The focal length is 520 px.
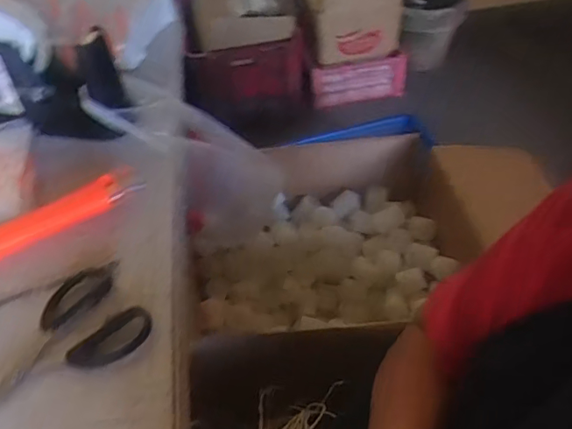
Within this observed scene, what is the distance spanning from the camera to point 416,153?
86.9 centimetres

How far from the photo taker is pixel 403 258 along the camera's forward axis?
838 millimetres

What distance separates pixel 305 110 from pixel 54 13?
123.0 centimetres

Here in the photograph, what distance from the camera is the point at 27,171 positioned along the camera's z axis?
0.480 m

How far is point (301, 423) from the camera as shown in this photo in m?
0.543

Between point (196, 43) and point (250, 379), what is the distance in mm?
1176

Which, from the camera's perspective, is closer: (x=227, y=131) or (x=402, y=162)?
(x=227, y=131)

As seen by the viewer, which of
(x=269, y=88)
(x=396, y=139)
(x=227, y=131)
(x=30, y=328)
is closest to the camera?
(x=30, y=328)

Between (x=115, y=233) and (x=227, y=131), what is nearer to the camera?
(x=115, y=233)

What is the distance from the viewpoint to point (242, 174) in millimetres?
646

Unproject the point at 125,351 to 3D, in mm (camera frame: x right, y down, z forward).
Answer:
(-114, 98, 369)

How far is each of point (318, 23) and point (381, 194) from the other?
0.809 meters

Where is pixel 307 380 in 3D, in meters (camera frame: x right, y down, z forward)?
(0.026, 0.200, 0.629)

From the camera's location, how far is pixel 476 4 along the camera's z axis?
1832 millimetres

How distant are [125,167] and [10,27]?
0.171 metres

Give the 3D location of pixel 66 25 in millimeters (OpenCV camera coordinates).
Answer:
(-239, -205, 565)

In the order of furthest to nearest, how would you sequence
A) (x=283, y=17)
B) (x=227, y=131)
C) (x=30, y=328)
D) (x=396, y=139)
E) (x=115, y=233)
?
(x=283, y=17) → (x=396, y=139) → (x=227, y=131) → (x=115, y=233) → (x=30, y=328)

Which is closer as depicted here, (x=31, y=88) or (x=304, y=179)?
(x=31, y=88)

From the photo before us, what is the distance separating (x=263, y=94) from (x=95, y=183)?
1239 millimetres

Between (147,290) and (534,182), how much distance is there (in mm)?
710

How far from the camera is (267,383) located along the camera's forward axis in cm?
62.5

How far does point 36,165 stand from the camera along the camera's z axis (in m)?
0.486

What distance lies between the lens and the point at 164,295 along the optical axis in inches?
16.09
